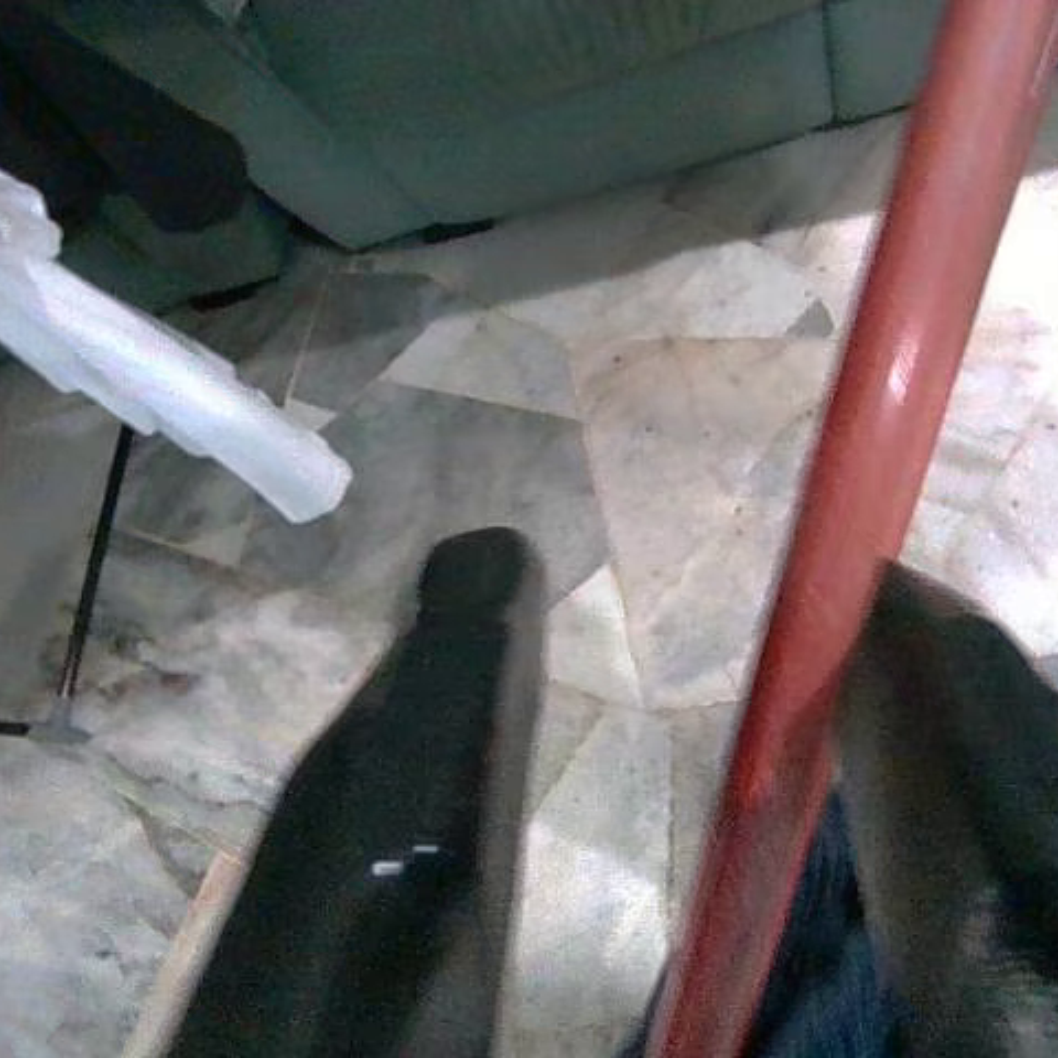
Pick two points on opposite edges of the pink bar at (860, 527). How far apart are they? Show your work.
Actual size ≈ 1.1 cm
Edge pixels: (799, 508), (902, 541)
Size in pixels = √((902 − 799)² + (541 − 508)²) = 108 px
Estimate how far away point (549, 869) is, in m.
0.87
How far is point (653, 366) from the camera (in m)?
1.04
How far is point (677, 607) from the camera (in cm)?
92.8
